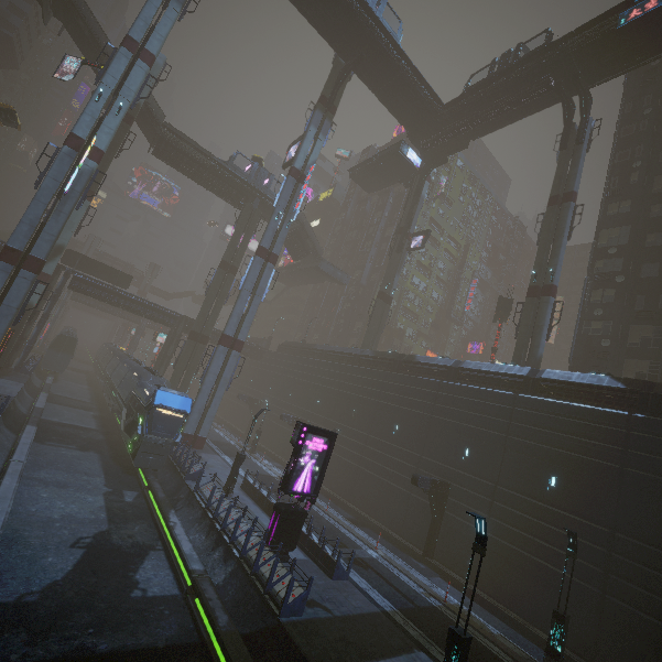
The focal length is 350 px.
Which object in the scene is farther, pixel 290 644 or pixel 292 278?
pixel 292 278

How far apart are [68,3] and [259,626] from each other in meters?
52.5

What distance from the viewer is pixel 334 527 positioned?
904 inches

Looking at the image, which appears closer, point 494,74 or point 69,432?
point 69,432

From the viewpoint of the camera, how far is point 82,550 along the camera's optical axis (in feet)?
45.6

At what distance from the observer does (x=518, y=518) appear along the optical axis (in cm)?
2043

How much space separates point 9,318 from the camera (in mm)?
23308

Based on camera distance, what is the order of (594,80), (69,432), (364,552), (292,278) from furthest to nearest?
(292,278) → (594,80) → (69,432) → (364,552)

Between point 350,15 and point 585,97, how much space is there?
74.1 ft

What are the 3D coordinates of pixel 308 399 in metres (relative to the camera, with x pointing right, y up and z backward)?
(-2.50, -7.92, -40.99)

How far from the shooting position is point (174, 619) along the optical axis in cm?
1191

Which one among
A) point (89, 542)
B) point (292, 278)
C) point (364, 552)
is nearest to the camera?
point (89, 542)

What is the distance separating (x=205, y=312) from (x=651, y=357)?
42253 mm

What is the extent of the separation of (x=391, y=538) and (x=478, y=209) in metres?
68.5

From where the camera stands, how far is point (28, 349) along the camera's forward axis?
37771mm

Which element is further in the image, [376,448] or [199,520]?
[376,448]

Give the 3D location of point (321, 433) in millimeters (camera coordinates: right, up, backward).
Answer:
(-458, -4972, -17142)

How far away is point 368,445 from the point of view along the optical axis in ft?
103

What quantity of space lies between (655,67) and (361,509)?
5076 cm

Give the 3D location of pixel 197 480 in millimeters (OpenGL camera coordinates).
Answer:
(-7793, -8781, -20776)

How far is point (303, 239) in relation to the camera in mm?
50815

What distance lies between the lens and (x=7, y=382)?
3160cm

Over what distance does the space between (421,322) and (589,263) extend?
33.5 m
